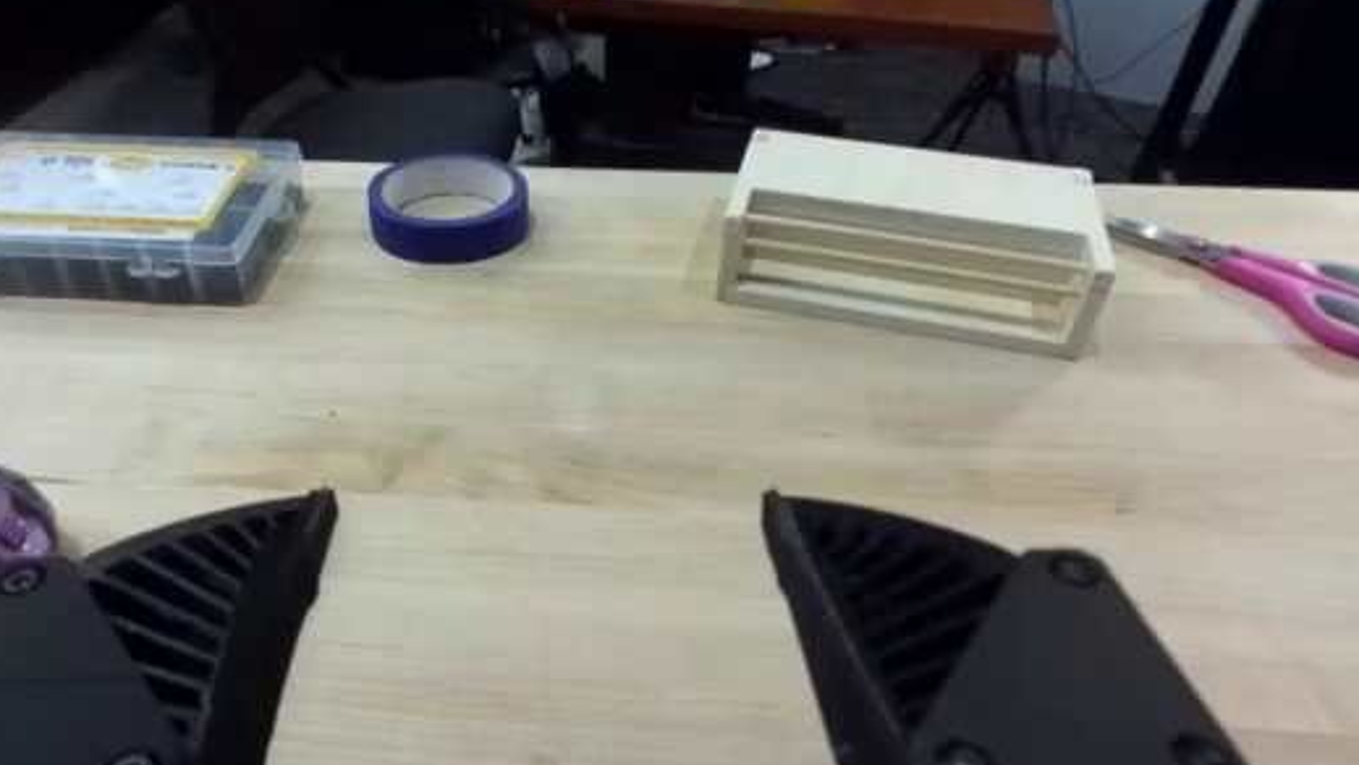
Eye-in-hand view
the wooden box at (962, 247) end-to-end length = 17.9 centimeters.
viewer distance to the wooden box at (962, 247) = 48.3 centimeters.
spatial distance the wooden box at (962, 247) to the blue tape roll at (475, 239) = 25.6 centimeters.
